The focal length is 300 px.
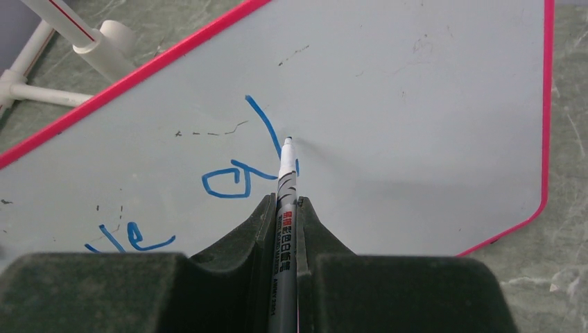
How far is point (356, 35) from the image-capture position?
16.7 centimetres

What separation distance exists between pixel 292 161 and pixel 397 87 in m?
0.083

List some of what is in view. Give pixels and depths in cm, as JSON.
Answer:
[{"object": "grey marker", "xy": [286, 182], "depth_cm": 14.9}, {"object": "board", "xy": [416, 104], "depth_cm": 19.8}, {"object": "long stroke", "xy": [267, 125], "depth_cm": 18.6}]

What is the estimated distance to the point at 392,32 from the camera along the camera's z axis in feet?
0.559

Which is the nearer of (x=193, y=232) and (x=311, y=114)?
(x=311, y=114)

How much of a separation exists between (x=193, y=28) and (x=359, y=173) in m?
0.477

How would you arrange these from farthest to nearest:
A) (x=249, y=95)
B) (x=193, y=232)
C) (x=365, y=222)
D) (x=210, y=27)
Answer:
(x=365, y=222), (x=193, y=232), (x=249, y=95), (x=210, y=27)

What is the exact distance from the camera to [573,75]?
38.3 centimetres

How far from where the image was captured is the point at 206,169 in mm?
194

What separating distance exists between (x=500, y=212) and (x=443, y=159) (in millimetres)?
107

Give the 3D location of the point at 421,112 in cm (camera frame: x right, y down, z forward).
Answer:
(8.2, -3.6, 20.2)

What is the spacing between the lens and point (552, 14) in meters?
0.185

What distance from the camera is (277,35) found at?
159 millimetres

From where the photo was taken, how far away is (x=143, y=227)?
0.209 m

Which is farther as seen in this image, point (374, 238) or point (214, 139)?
point (374, 238)

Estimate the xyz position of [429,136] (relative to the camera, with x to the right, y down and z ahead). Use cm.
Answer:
(9.3, -2.1, 21.5)

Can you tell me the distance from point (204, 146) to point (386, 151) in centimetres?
12.4

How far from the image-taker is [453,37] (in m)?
0.179
